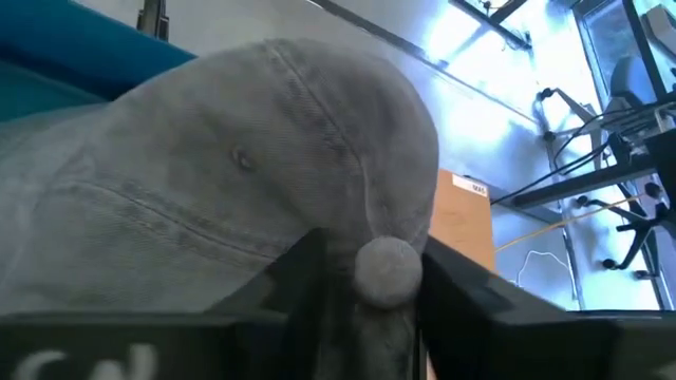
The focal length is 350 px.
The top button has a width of 1.6cm.
